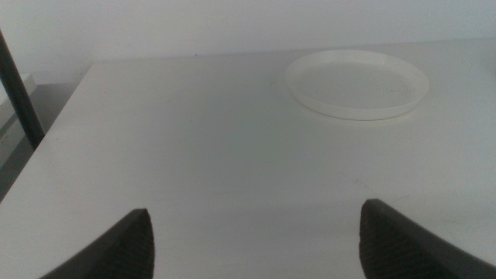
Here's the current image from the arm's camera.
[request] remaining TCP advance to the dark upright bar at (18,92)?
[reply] 27.9 centimeters
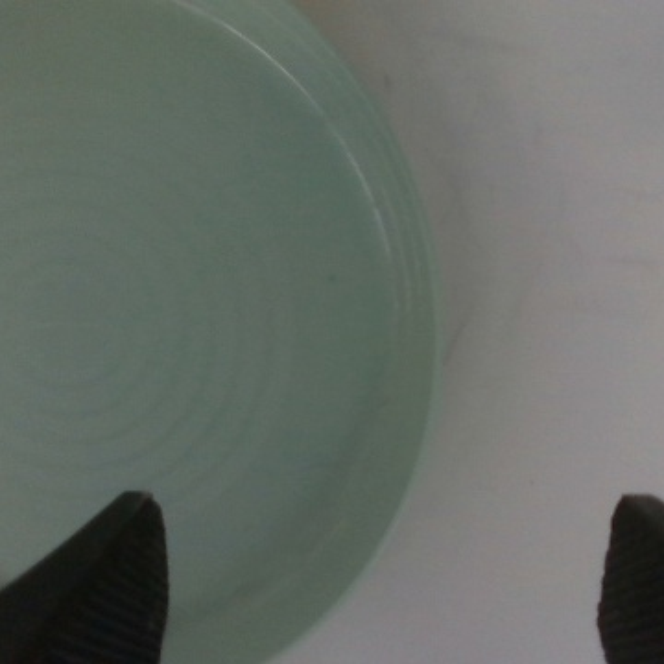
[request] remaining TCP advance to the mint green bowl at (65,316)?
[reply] 8.8 centimeters
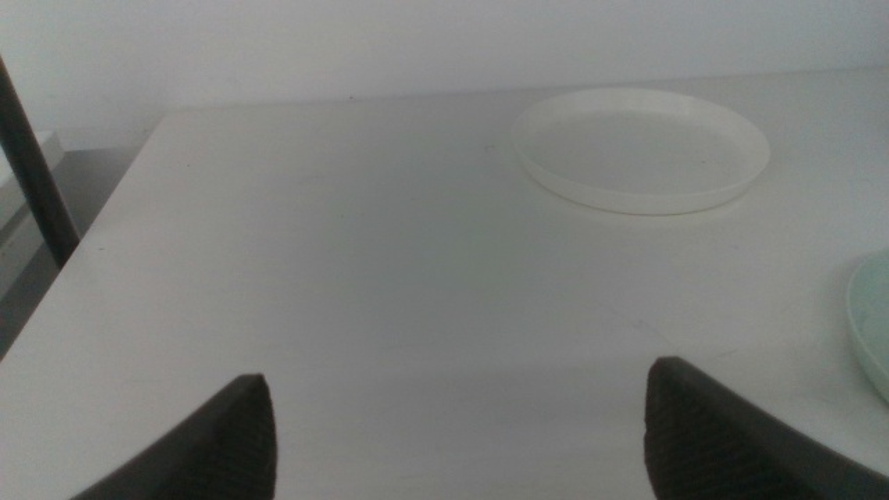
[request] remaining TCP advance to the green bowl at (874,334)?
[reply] 19.0 centimeters
